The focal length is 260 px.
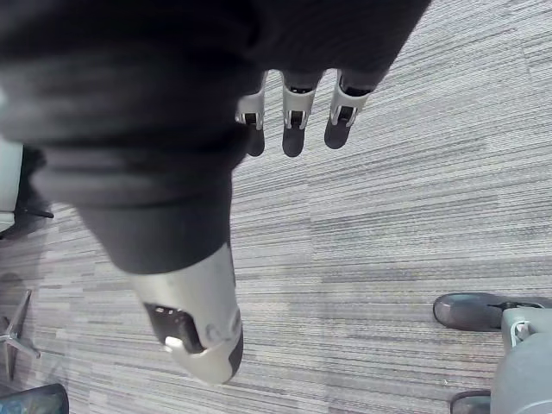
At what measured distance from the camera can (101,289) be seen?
1.066m

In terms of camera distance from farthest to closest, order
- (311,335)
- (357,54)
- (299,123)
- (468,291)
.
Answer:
(311,335) → (468,291) → (299,123) → (357,54)

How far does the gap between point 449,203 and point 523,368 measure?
1.224ft

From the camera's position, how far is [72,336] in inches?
44.03

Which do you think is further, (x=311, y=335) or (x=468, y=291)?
(x=311, y=335)

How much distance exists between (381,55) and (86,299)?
53.88 inches

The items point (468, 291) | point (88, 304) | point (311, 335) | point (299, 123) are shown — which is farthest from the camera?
point (88, 304)

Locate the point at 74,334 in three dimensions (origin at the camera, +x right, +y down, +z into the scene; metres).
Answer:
(-0.822, 0.506, 1.114)

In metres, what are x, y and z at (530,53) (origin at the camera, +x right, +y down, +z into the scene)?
(0.506, -0.312, 0.482)

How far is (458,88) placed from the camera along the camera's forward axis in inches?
20.93

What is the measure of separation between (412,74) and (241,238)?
0.569 metres

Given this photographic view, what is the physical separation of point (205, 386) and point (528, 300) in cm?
75.3

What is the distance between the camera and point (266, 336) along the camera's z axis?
25.74 inches

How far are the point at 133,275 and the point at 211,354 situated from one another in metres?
0.033

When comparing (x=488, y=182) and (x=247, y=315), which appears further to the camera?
(x=247, y=315)

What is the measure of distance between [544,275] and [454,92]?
0.379 metres

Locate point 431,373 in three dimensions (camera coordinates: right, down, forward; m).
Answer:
(0.308, 0.296, 0.484)

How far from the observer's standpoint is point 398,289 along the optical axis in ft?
1.735

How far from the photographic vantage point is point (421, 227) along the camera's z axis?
1.725 ft

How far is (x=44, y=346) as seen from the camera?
1.238 metres

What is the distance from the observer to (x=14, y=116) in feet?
0.129

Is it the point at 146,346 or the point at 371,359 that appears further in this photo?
the point at 146,346

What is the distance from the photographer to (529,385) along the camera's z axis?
0.609 ft
